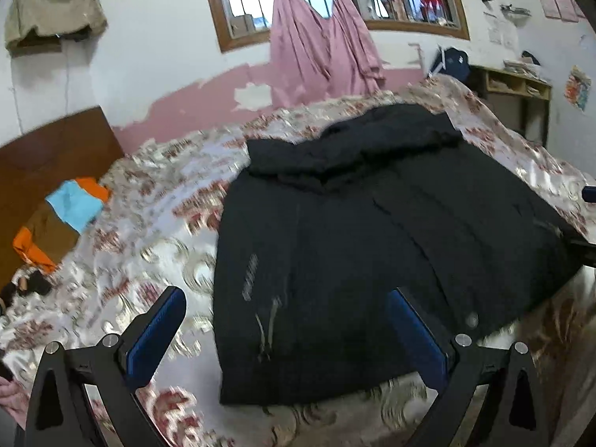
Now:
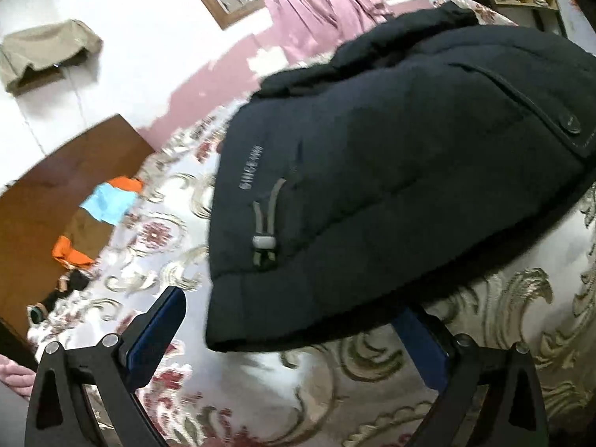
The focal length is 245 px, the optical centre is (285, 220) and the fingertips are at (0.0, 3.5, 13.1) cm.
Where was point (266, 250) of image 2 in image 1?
[266, 354]
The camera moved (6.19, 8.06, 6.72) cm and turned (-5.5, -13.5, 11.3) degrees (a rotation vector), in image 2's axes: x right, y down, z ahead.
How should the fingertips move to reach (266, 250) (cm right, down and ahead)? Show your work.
In image 1: (266, 354)
Lens distortion: noticeable, but triangulation still works here
With the camera's turn undone = (266, 354) rotated by (5.5, 13.5, -11.3) degrees = (347, 323)
Disparity in x = 347 - 266 = 81 px
Pixels from centre = 347 - 285 = 62 px
Depth = (focal length * move right - pixels from centre * move ahead) / disparity = (245 * 6.19 - 62 * 6.72) / 81 = (1516.55 - 416.64) / 81 = 1099.91 / 81 = 13.6 cm
Right of the camera = (x - centre x) * depth / focal length = (266 - 285) * 13.6 / 245 = -1.1 cm
Down from the camera = (y - centre y) * depth / focal length = (250 - 220) * 13.6 / 245 = 1.7 cm
From the fingertips = (right, down, depth) - fingertips = (-1.1, 1.7, 13.6) - (0.0, 3.5, 13.1) = (-1.1, -1.8, 0.5) cm
Between the fingers? maybe
